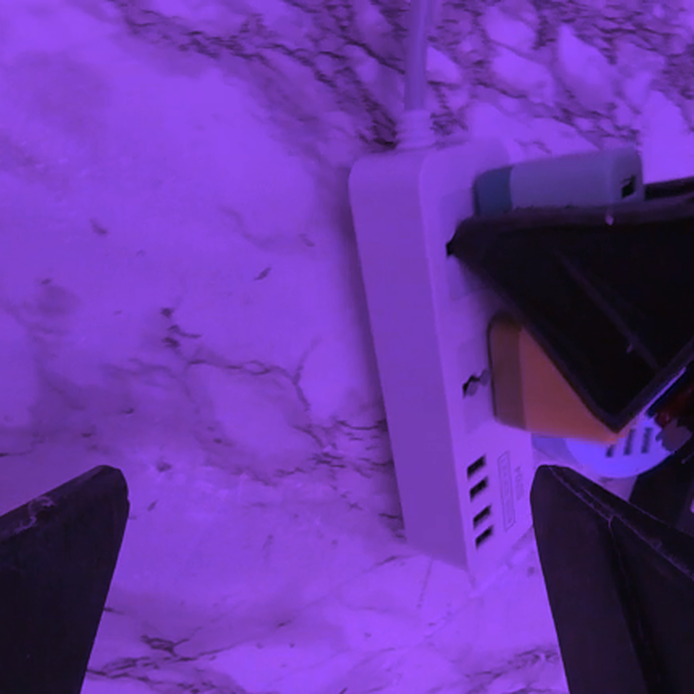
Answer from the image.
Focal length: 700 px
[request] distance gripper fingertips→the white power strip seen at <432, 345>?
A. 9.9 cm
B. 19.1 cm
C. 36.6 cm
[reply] A.
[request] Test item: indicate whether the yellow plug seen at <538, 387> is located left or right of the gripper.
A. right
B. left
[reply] A.
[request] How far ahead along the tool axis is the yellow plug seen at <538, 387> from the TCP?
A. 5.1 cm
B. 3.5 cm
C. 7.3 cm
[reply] C.
